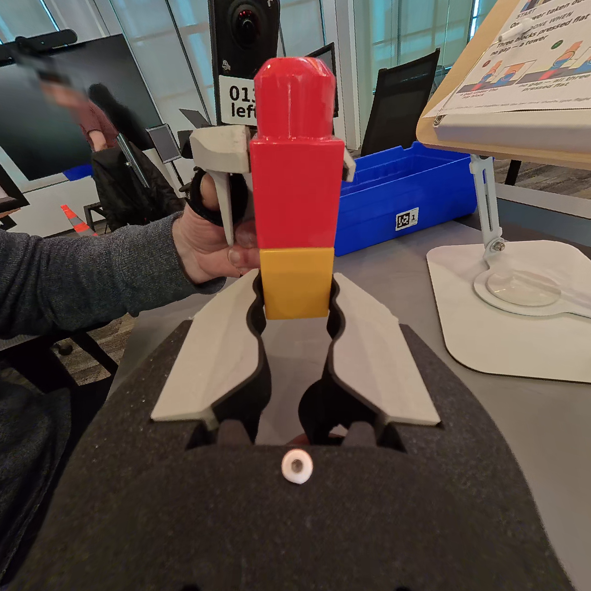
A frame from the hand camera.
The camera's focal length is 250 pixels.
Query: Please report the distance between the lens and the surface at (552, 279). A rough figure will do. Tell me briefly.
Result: About 11 in.
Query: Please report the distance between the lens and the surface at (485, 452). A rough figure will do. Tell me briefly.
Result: Around 2 in.
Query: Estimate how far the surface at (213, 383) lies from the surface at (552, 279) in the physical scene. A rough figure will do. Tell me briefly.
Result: About 15 in.
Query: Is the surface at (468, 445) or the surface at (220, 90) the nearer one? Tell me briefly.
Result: The nearer one is the surface at (468, 445).
